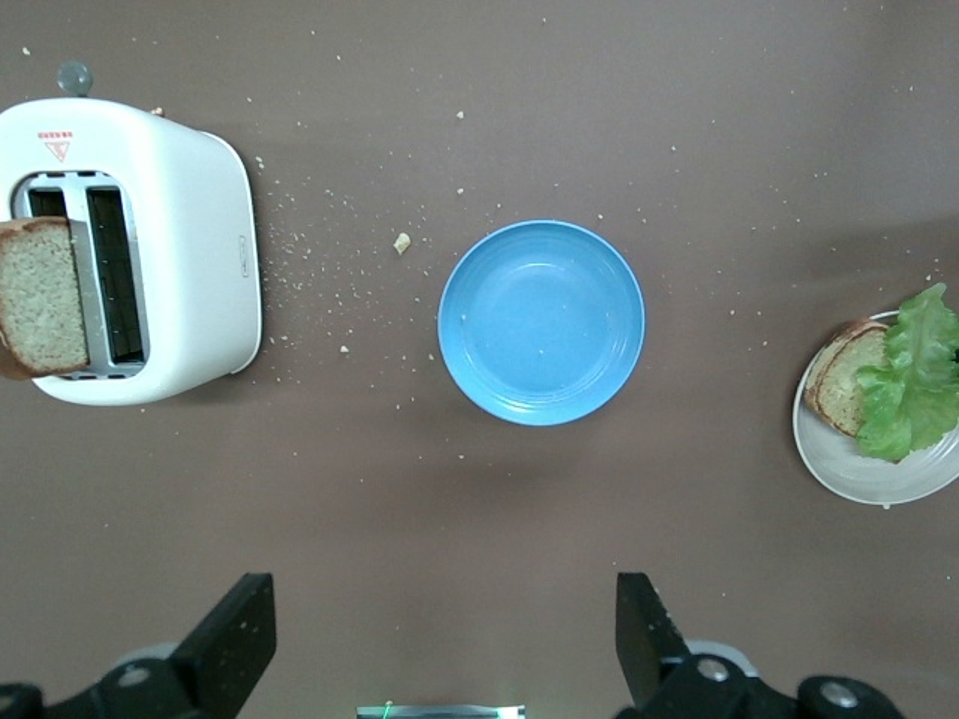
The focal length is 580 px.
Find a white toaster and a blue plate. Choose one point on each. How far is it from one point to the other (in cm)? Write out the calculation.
White toaster: at (152, 190), depth ≈ 41.0 cm
Blue plate: at (541, 306), depth ≈ 57.1 cm
Gap across the image ≈ 30.0 cm
Depth gap = 57.1 - 41.0 = 16.1 cm
Straight-line distance = sqrt(gap across the image^2 + depth gap^2) = sqrt(30.0^2 + 16.1^2) = 34.0 cm
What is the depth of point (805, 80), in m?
0.533
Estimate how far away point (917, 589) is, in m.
0.625
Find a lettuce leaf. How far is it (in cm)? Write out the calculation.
Pixel: (910, 396)
Edges: (907, 301), (907, 454)
Span in the image = 454 - 301 = 153 px
True span ≈ 15.0 cm
Depth = focal length * true span / span in the image = 580 * 15.0 / 153 = 56.9 cm
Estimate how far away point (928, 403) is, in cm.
54.9
